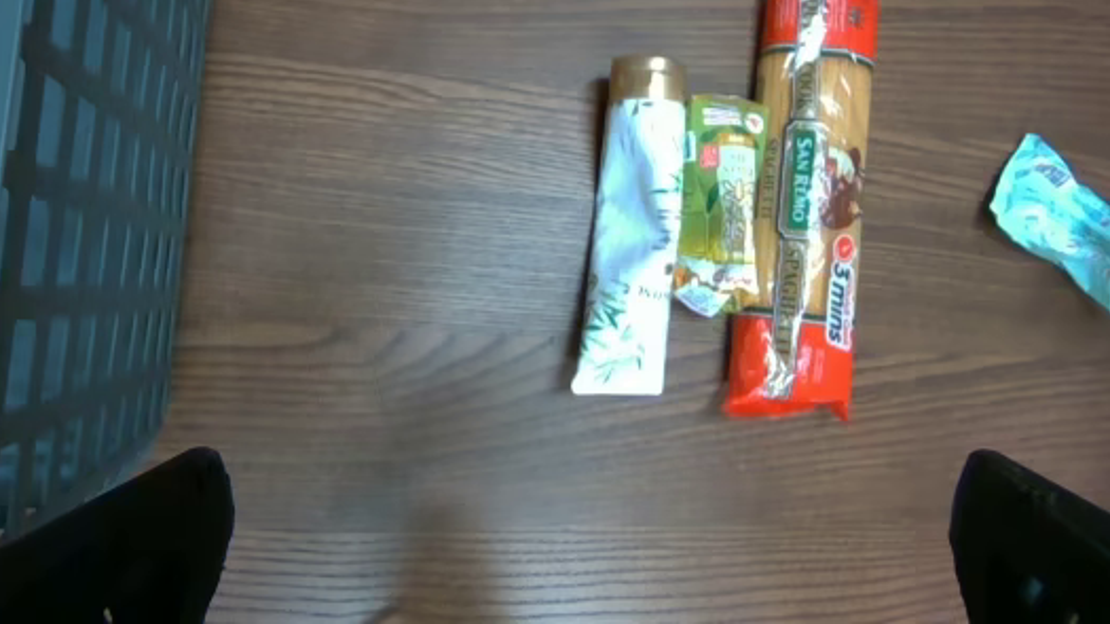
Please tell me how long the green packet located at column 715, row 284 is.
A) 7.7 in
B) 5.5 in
B) 5.5 in
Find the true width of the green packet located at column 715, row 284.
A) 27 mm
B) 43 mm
B) 43 mm
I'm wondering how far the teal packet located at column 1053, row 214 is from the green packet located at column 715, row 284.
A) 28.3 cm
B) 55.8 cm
A) 28.3 cm
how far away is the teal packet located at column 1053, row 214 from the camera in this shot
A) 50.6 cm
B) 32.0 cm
A) 50.6 cm
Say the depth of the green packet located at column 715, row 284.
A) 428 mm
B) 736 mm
A) 428 mm
